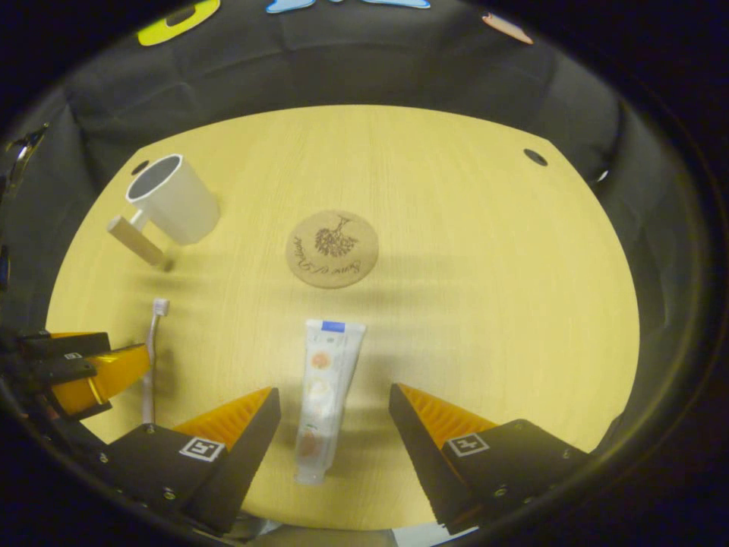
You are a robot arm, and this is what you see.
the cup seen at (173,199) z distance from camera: 173 mm
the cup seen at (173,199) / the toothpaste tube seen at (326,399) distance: 253 mm
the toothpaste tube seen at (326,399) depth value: 172 mm
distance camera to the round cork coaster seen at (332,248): 239 mm
